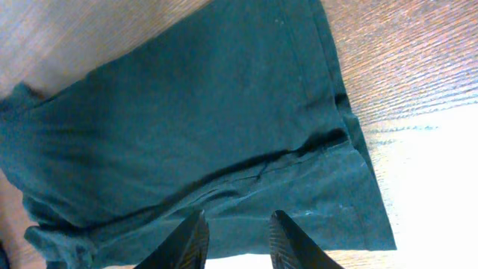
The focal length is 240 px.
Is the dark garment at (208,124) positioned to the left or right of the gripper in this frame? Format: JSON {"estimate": "left"}
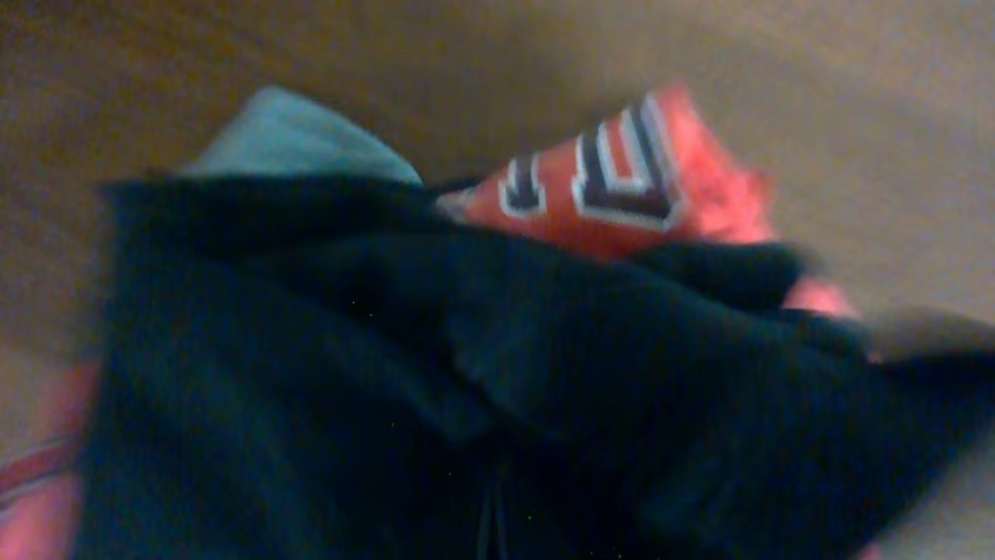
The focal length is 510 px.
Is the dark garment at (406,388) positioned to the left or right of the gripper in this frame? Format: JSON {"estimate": "left"}
